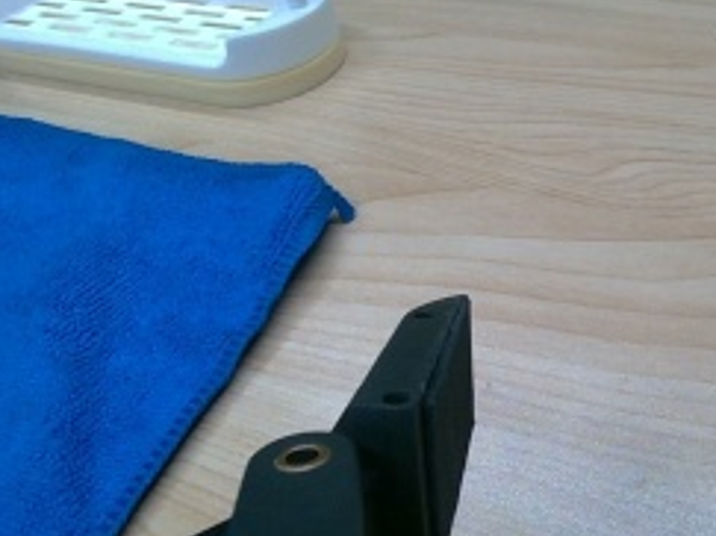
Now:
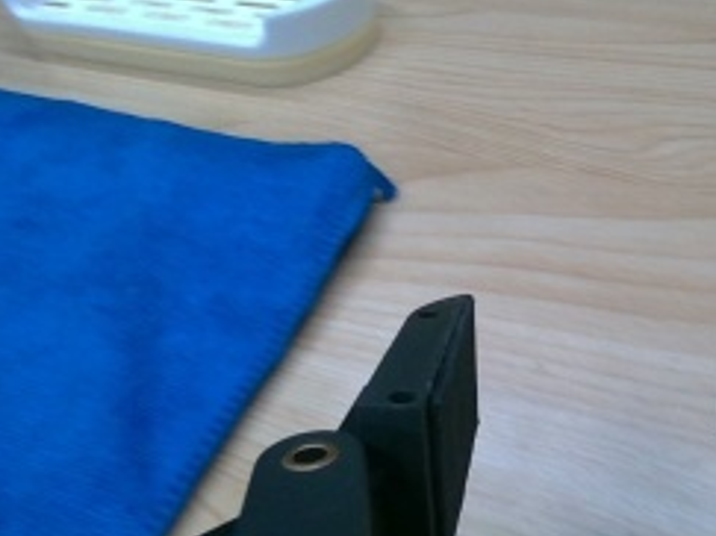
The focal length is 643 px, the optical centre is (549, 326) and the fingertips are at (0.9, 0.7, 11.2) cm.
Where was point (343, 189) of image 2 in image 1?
[299, 210]
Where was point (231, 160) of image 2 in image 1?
[188, 179]
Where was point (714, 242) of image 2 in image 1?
[666, 264]
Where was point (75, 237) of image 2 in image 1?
[24, 255]
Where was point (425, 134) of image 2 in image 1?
[384, 154]
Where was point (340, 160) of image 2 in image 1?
[297, 180]
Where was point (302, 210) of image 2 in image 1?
[257, 230]
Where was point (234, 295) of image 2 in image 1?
[185, 316]
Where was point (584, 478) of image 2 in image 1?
[528, 499]
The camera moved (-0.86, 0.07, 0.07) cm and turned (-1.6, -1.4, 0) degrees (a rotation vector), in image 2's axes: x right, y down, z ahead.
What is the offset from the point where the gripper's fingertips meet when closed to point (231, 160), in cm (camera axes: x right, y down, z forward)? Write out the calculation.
Same point in image 1: (188, 179)
Lens distortion: small
Without the rotation = (188, 179) rotated by (1.6, 1.4, 0) degrees = (206, 162)
Parallax in x = 206 − 231 = -25 px
Pixels from centre = 206 − 549 = -343 px
Depth = (focal length × move right − pixels from centre × move ahead) / parallax = (643 × (-0.86) − (-343) × 0.07) / (-25) = (-552.98 − (-24.01)) / (-25) = -528.97 / (-25) = 21.2 cm
Right of the camera = (x − centre x) × depth / focal length = (231 − 549) × 21.2 / 643 = -10.5 cm
Down from the camera = (y − centre y) × depth / focal length = (160 − 326) × 21.2 / 643 = -5.5 cm
From the fingertips = (right, down, depth) − fingertips = (-10.5, -5.5, 21.2) − (0.9, 0.7, 11.2) = (-11.4, -6.2, 10.0) cm
Would closing now pinch that exact spot? no
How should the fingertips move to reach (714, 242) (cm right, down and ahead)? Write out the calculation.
Same point in image 1: (666, 264)
Lens distortion: small
Without the rotation = (666, 264) rotated by (1.6, 1.4, 0) degrees = (683, 245)
Parallax in x = 683 − 714 = -31 px
Pixels from centre = 683 − 549 = 134 px
Depth = (focal length × move right − pixels from centre × move ahead) / parallax = (643 × (-0.86) − 134 × 0.07) / (-31) = (-552.98 − 9.38) / (-31) = -562.36 / (-31) = 18.1 cm
Right of the camera = (x − centre x) × depth / focal length = (714 − 549) × 18.1 / 643 = 4.6 cm
Down from the camera = (y − centre y) × depth / focal length = (242 − 326) × 18.1 / 643 = -2.4 cm
From the fingertips = (right, down, depth) − fingertips = (4.6, -2.4, 18.1) − (0.9, 0.7, 11.2) = (3.7, -3.1, 6.9) cm
Would closing now pinch that exact spot? no
